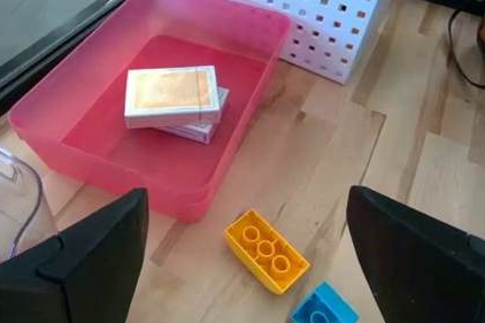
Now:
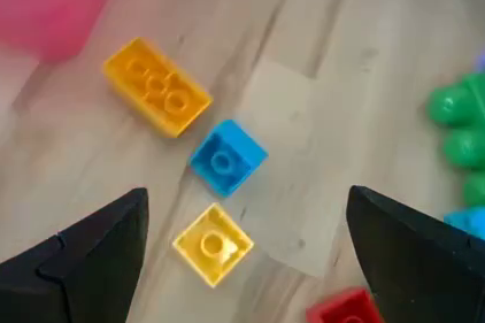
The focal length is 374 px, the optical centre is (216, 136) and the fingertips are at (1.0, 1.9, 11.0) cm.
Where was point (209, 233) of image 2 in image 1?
out of view
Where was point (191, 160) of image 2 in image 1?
[292, 315]
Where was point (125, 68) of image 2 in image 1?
[241, 233]
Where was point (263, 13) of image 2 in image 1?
[346, 189]
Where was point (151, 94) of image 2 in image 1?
[260, 257]
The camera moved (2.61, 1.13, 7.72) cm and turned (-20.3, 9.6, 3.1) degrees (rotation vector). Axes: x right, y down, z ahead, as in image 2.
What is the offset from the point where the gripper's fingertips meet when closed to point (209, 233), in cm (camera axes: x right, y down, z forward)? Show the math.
In image 1: out of view, so can't triangulate
Estimated depth ~ 20.0 cm
Right of the camera = (x - centre x) * depth / focal length = (209 - 216) * 20.0 / 374 = -0.4 cm
Down from the camera = (y - centre y) * depth / focal length = (233 - 136) * 20.0 / 374 = 5.2 cm
Offset = (right, down, depth) - fingertips = (-0.4, 5.2, 20.0) - (1.0, 1.9, 11.0) = (-1.4, 3.3, 9.0) cm
Would closing now pinch that exact spot? no
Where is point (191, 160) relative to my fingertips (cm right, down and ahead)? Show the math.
In image 1: (292, 315)
Lens distortion: small
Corrected for the turn = (292, 315) rotated by (20.3, -9.6, -3.1) degrees = (229, 166)
Parallax in x = 229 - 191 = 38 px
Pixels from centre = 229 - 216 = 13 px
Depth = (focal length * move right - pixels from centre * move ahead) / parallax = (374 * 2.61 - 13 * 7.72) / 38 = (976.14 - 100.36) / 38 = 875.78 / 38 = 23.0 cm
Right of the camera = (x - centre x) * depth / focal length = (191 - 216) * 23.0 / 374 = -1.5 cm
Down from the camera = (y - centre y) * depth / focal length = (160 - 136) * 23.0 / 374 = 1.5 cm
Offset = (right, down, depth) - fingertips = (-1.5, 1.5, 23.0) - (1.0, 1.9, 11.0) = (-2.5, -0.4, 12.0) cm
Would closing now pinch that exact spot? no
